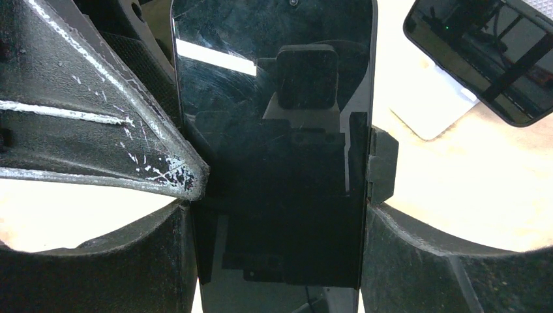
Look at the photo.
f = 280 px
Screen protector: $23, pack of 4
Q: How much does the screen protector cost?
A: $23
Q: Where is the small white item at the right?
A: It is partly under the black device at the top right.
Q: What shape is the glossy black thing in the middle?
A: a rectangle
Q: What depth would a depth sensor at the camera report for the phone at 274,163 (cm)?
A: Around 10.9 cm
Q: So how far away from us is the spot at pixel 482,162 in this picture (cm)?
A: Around 29.2 cm
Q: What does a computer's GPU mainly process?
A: graphics
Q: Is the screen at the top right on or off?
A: off
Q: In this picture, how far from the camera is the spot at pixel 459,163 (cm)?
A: Around 29.6 cm
